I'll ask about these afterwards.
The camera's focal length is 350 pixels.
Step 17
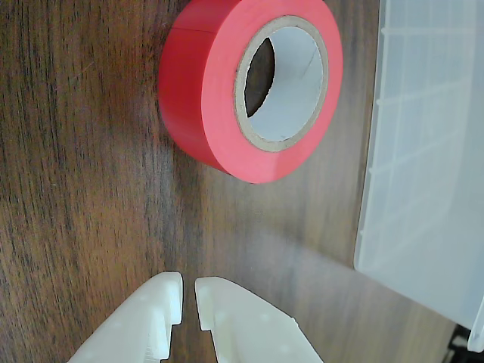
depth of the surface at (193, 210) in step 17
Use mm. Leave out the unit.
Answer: 149
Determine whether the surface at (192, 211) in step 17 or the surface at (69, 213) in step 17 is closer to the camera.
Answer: surface at (69, 213) in step 17
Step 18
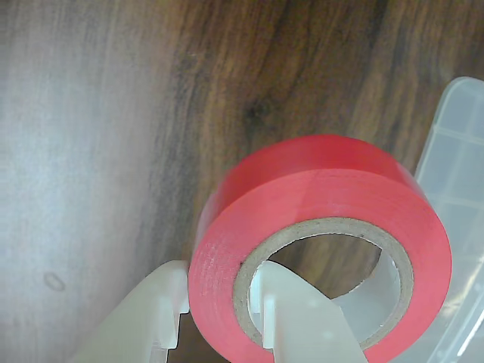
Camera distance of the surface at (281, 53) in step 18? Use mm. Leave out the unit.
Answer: 167
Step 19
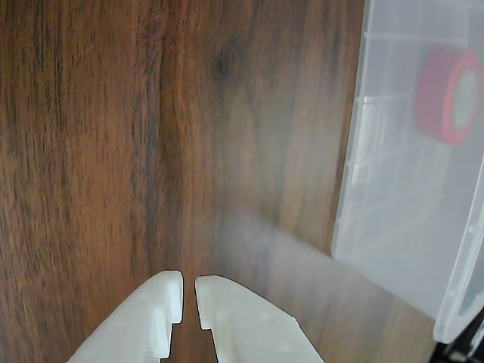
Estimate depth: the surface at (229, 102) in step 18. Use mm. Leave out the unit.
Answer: 175
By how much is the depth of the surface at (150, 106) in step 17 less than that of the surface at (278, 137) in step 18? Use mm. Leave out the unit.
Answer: 59
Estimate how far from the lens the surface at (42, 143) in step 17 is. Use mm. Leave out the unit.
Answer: 105
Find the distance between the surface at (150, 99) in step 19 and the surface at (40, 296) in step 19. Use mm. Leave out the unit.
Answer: 117
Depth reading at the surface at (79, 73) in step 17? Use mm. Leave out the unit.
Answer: 106
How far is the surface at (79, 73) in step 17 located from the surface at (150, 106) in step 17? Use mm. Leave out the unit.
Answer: 31
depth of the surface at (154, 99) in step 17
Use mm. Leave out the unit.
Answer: 125
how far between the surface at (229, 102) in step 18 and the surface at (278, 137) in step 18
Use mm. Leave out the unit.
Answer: 32
